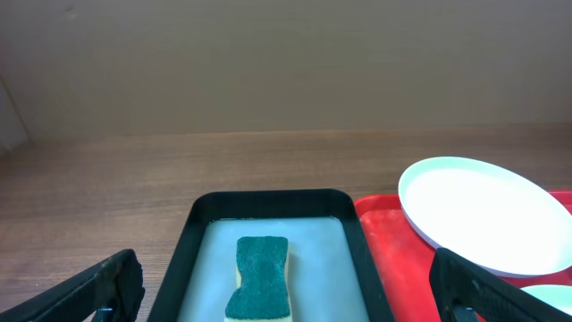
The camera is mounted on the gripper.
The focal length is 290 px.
Tell me how much farther the gripper must advance to line up with the sponge at [259, 303].
=> 3.5 inches.
How should I move — left/right, up/down — so the gripper aims at the sponge at [259, 303]?
=> 0.8 inches to the left / 5.3 inches down.
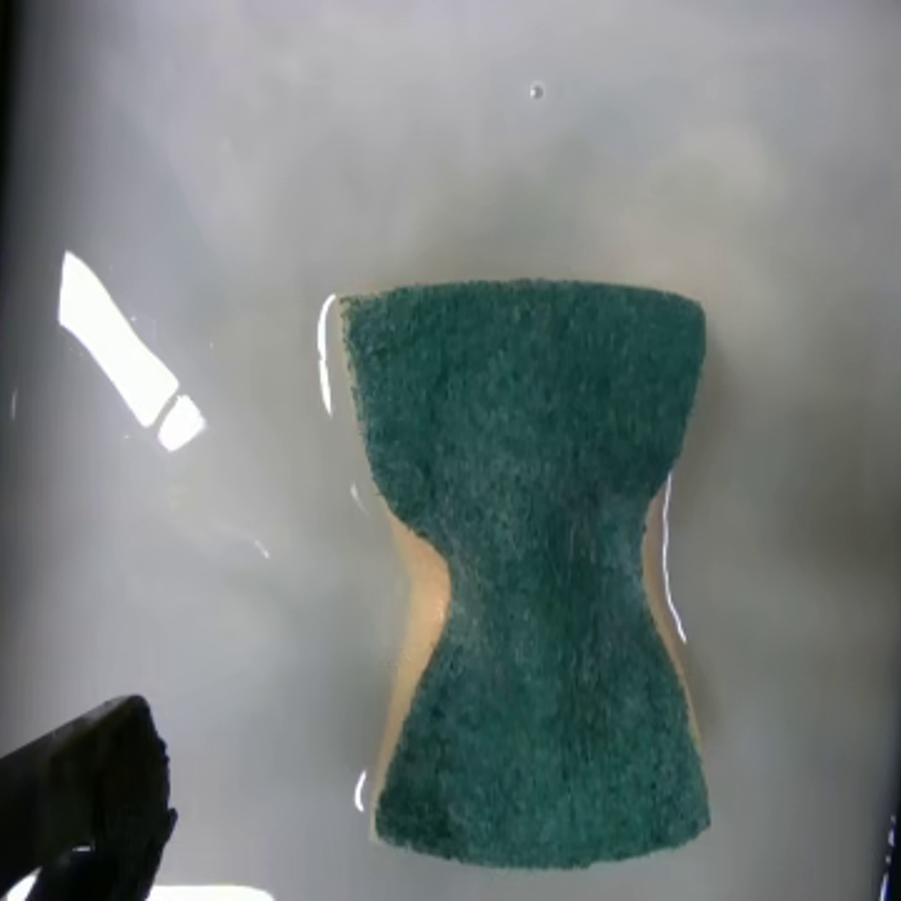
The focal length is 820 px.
Tell me how much farther the gripper must advance to line up with the sponge at [524, 376].
=> 1.6 inches.
How should I move — left/right, up/down — so the gripper aims at the sponge at [524, 376]?
=> 0.2 inches to the left / 1.2 inches up.
